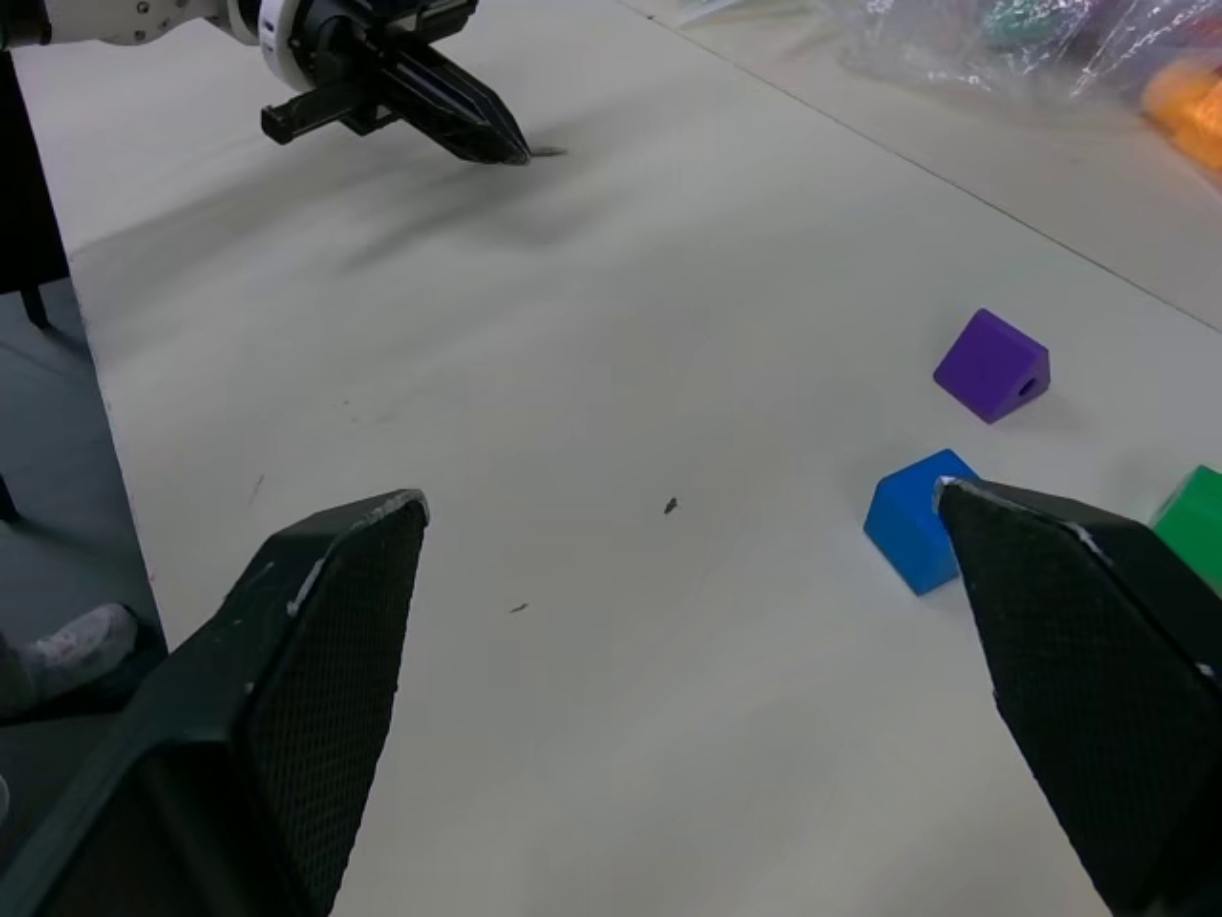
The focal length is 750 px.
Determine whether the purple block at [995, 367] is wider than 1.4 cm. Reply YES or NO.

YES

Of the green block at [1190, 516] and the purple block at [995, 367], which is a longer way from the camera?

purple block

